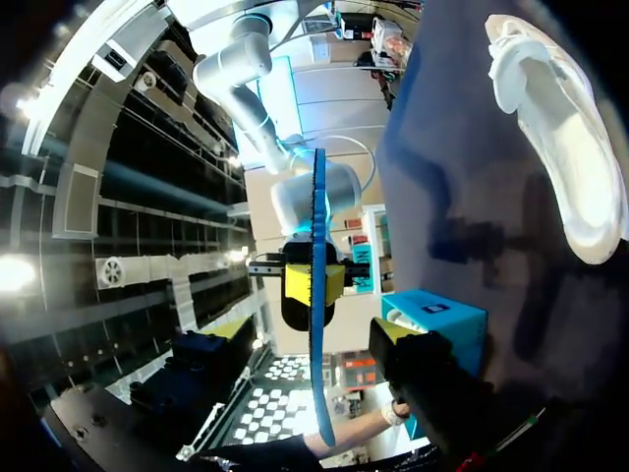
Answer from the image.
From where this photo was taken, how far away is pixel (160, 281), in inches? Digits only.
147.6
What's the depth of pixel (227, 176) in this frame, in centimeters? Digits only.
608.9
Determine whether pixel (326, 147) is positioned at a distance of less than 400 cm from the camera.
Yes.
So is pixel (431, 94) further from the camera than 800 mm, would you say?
No.
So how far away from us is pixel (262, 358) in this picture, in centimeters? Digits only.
719.6
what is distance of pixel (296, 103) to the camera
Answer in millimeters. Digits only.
1628
